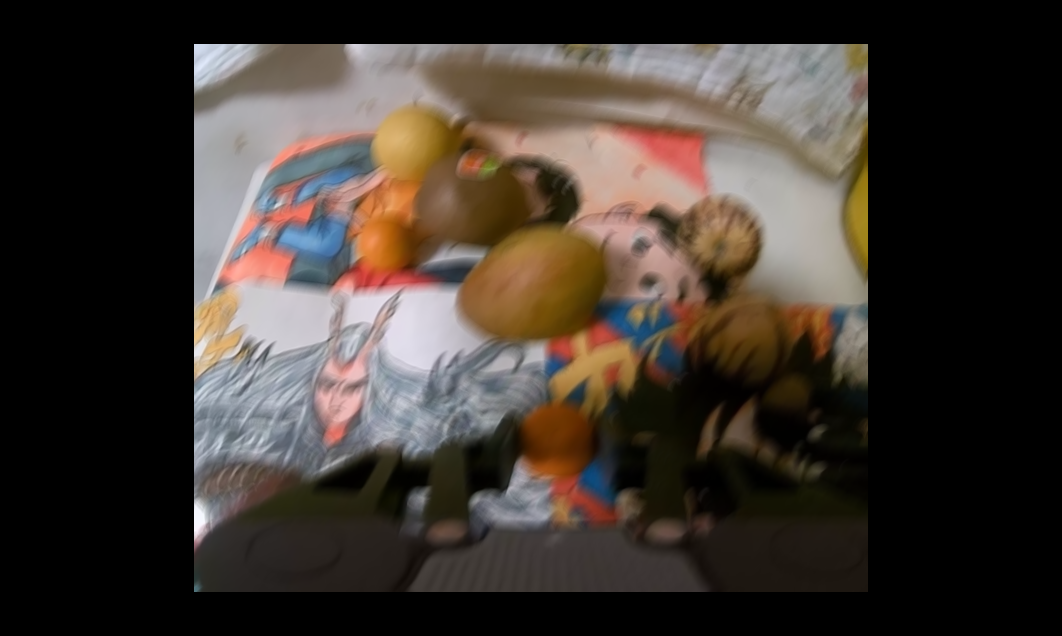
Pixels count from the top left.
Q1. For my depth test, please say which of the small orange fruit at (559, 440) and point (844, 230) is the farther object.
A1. point (844, 230)

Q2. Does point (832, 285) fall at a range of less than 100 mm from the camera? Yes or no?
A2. no

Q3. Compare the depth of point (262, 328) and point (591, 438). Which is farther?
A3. point (262, 328)

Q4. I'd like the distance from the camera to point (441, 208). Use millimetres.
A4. 191 mm

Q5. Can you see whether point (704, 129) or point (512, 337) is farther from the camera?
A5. point (704, 129)

